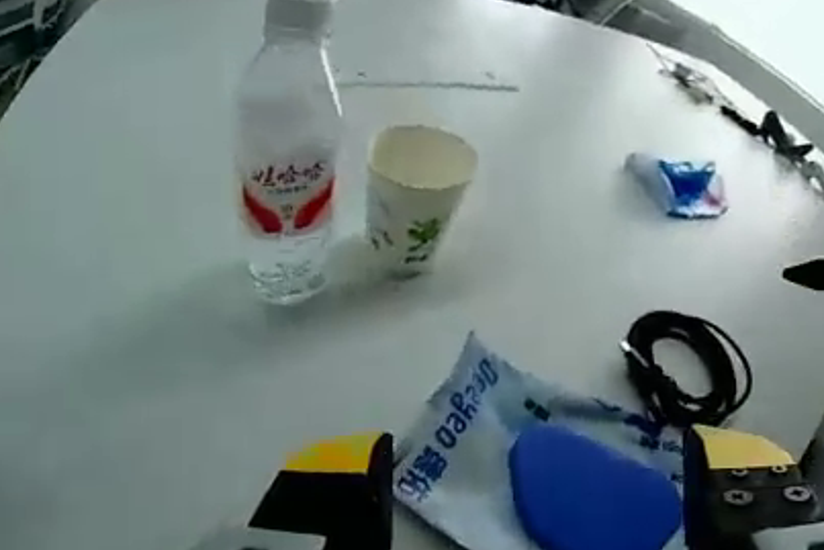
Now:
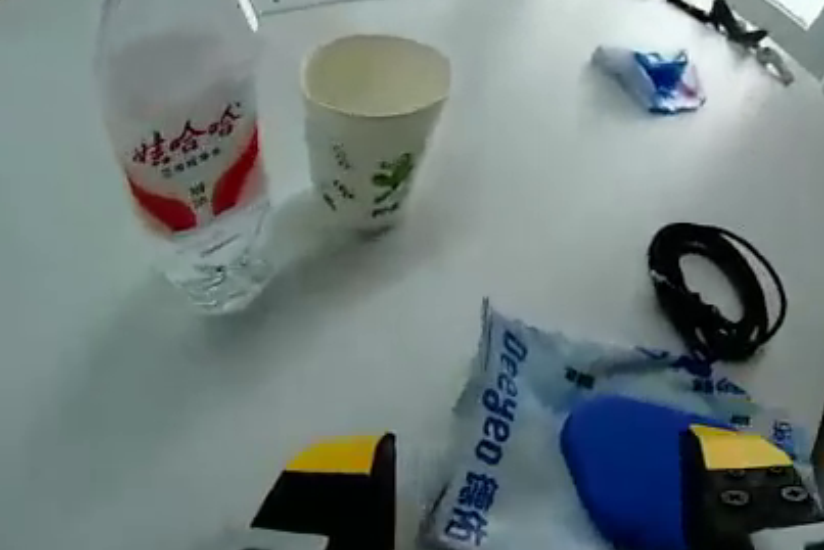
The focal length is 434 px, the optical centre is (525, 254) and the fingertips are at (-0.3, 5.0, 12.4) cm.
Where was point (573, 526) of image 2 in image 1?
[504, 520]
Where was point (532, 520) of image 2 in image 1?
[471, 503]
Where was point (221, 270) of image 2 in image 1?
[286, 271]
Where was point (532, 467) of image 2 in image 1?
[480, 463]
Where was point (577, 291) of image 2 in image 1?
[557, 348]
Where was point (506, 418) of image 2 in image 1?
[466, 417]
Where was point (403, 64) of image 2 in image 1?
[442, 152]
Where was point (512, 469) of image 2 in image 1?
[462, 458]
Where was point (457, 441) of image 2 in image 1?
[422, 423]
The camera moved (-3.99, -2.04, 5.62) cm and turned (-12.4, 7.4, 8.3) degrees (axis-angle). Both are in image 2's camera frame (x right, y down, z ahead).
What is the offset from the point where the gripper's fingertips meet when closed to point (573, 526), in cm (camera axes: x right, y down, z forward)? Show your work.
Match in image 1: (504, 520)
Lens distortion: noticeable, but triangulation still works here
Corrected for the turn = (504, 520) rotated by (12.4, -7.4, -8.3) degrees = (481, 410)
Parallax in y = 410 - 526 = -116 px
Pixels from centre = 410 - 254 = 156 px
Depth = (focal length · move down - pixels from centre · move ahead) / parallax = (434 · (-2.04) - 156 · 5.62) / (-116) = (-885.36 - 876.72) / (-116) = -1762.08 / (-116) = 15.2 cm
Right of the camera ≈ 2.0 cm
Down from the camera ≈ 11.2 cm
From the fingertips = (right, down, depth) - fingertips = (2.0, 11.2, 15.2) - (-0.3, 5.0, 12.4) = (2.3, 6.2, 2.8) cm
Between the fingers? no
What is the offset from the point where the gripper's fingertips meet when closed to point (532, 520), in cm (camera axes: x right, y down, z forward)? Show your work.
Match in image 1: (471, 503)
Lens distortion: noticeable, but triangulation still works here
Corrected for the turn = (471, 503) rotated by (12.4, -7.4, -8.3) degrees = (448, 402)
Parallax in y = 402 - 520 = -118 px
Pixels from centre = 402 - 254 = 148 px
Depth = (focal length · move down - pixels from centre · move ahead) / parallax = (434 · (-2.04) - 148 · 5.62) / (-118) = (-885.36 - 831.76) / (-118) = -1717.12 / (-118) = 14.6 cm
Right of the camera ≈ 0.3 cm
Down from the camera ≈ 10.3 cm
From the fingertips = (right, down, depth) - fingertips = (0.3, 10.3, 14.6) - (-0.3, 5.0, 12.4) = (0.6, 5.3, 2.2) cm
Between the fingers? no
